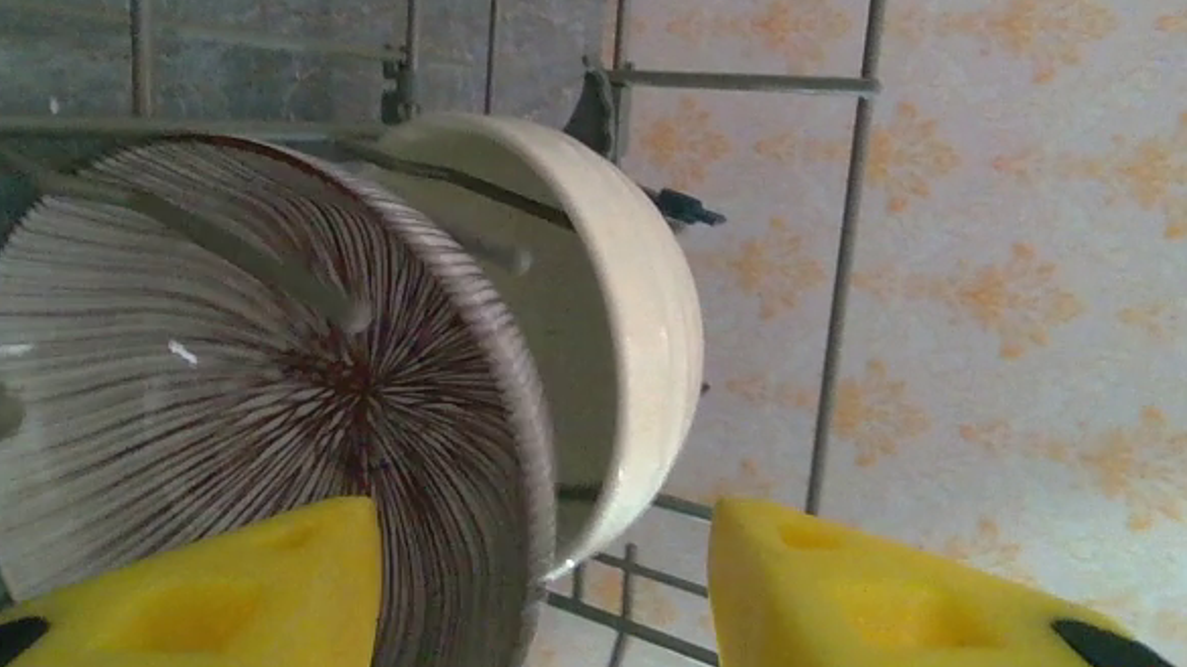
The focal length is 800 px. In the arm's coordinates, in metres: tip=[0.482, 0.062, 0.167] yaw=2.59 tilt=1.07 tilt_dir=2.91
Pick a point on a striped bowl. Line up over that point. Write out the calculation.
Striped bowl: at (234, 386)
Spot straight below the gripper: (48, 375)
Offset right in the picture ≈ 0.031 m
Offset up in the picture ≈ -0.010 m
Picture right, in the arm's axes = (cos(yaw), sin(yaw)) = (cos(2.59), sin(2.59)) = (-0.852, 0.524)
Picture up, in the arm's axes = (-sin(yaw), cos(yaw)) = (-0.524, -0.852)
Move = offset right × picture right + offset up × picture up = 0.031 × (-0.852, 0.524) + (-0.010) × (-0.524, -0.852) = (-0.021, 0.025) m
Goal = tip + move = (0.482, 0.062) + (-0.021, 0.025) = (0.461, 0.087) m
Length of the move = √((-0.021)² + 0.025²) = 0.033 m
Lined up before the move (within 0.02 m)? 0.033 ≥ 0.02, so no
